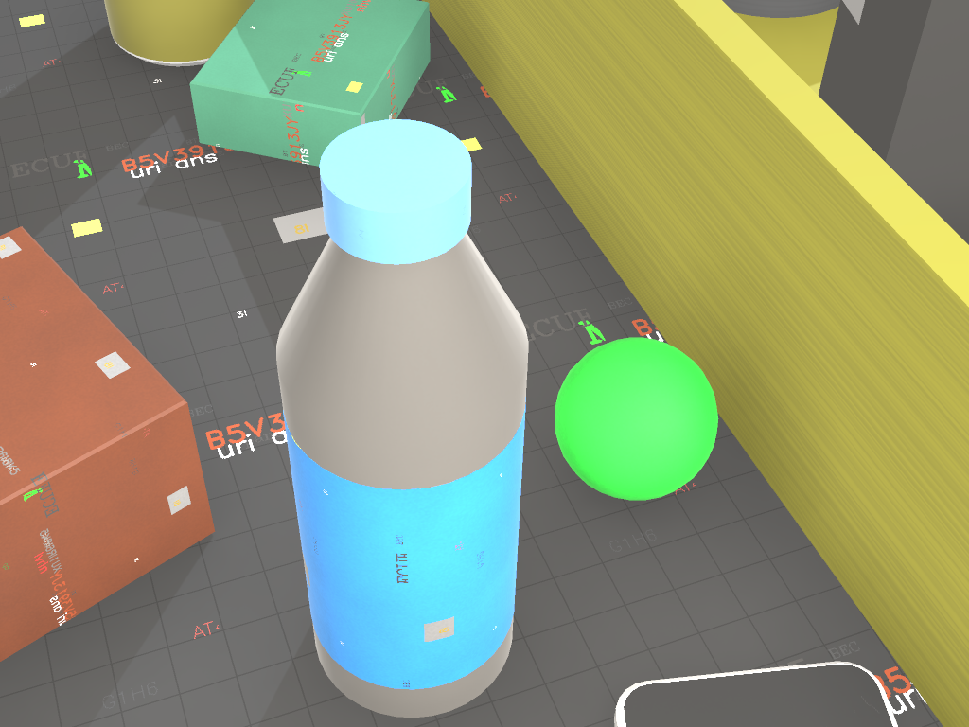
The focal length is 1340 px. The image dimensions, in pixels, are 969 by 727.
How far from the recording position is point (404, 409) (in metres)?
0.28

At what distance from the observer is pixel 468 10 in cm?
56.2

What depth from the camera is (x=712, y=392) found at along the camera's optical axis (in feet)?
1.31

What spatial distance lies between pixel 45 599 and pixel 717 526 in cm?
19.8

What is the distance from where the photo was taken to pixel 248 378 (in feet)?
1.48

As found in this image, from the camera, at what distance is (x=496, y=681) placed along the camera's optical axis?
14.63 inches

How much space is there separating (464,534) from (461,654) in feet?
0.17

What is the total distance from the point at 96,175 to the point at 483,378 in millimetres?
296

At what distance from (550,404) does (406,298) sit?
181mm

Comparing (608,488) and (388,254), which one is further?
(608,488)

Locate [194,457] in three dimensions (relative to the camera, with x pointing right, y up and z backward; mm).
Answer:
(-82, -27, -378)

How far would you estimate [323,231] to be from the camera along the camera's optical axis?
503mm

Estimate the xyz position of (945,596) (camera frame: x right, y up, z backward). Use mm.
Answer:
(119, -60, -346)

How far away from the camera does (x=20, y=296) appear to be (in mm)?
390

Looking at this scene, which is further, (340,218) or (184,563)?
(184,563)

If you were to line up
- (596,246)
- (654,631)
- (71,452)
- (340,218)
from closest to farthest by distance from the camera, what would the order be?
(340,218) < (71,452) < (654,631) < (596,246)

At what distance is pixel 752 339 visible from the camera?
406 mm
